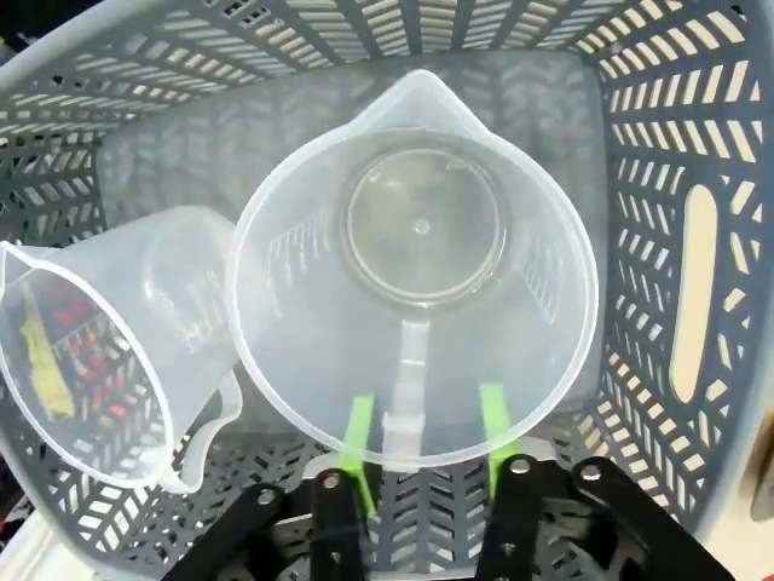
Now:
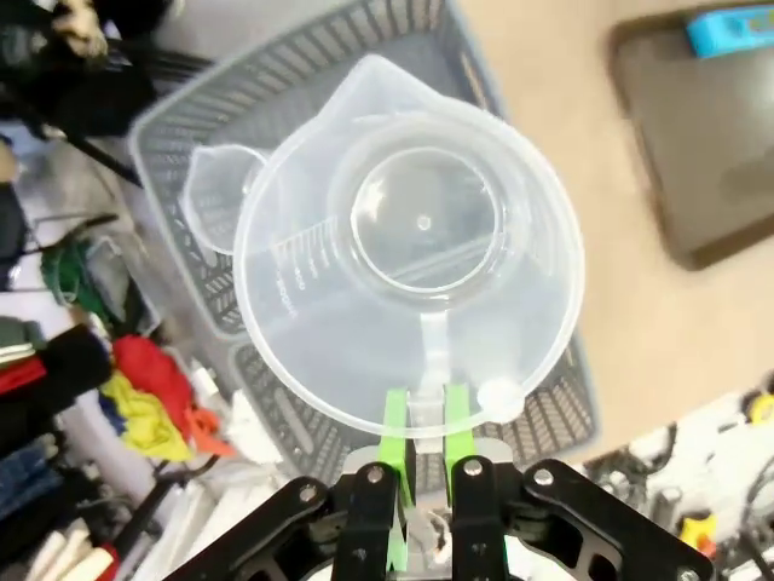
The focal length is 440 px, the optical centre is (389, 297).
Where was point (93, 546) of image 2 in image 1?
out of view
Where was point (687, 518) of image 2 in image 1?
out of view
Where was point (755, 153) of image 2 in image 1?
out of view
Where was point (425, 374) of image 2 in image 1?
moved
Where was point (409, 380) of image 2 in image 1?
moved
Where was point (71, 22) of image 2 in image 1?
out of view
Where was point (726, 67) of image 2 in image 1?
out of view
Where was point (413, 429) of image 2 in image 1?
moved
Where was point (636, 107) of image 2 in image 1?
out of view
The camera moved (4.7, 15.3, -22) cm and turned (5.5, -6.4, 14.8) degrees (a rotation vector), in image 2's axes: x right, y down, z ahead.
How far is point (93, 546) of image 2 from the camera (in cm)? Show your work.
Same point in image 1: out of view, so can't triangulate
Depth ~ 95.2 cm
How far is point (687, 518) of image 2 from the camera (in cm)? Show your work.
Same point in image 1: out of view, so can't triangulate
Depth ~ 67.5 cm
